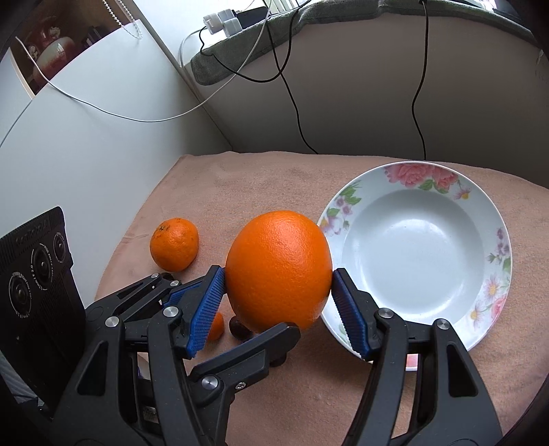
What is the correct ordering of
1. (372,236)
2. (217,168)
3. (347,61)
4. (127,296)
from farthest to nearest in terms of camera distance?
1. (217,168)
2. (347,61)
3. (372,236)
4. (127,296)

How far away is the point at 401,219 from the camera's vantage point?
173 mm

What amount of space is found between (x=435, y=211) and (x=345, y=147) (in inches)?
11.11

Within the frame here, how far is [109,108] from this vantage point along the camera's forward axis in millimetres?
293

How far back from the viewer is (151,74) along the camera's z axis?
0.346 m

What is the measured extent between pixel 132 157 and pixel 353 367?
510mm

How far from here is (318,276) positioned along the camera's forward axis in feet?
0.333

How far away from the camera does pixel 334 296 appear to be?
0.109m

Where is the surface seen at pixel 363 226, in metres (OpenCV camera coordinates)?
(0.080, 0.009, 0.181)

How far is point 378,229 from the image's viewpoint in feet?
0.587

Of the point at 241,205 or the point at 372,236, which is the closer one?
the point at 372,236

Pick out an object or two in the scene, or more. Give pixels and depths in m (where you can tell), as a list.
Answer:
- plate (494, 220)
- big orange (279, 271): 0.097 m
- cloth (247, 178): 0.304 m

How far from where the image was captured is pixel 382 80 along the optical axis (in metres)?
0.247

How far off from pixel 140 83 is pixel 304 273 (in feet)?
1.690

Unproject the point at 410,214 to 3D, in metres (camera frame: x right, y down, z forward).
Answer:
(0.126, -0.002, 0.170)

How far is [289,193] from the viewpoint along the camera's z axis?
258 mm

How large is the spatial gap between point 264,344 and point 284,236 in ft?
0.175

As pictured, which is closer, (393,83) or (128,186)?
(393,83)
